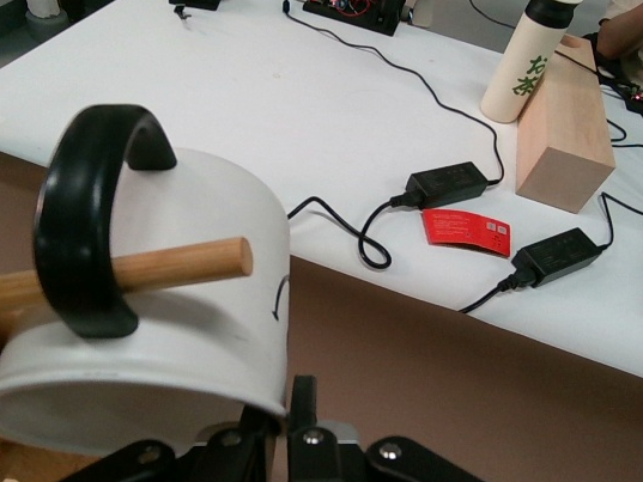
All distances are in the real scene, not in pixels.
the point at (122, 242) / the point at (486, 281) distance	0.515 m.
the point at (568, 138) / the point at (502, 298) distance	0.255 m.
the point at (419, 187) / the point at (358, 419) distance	0.313 m.
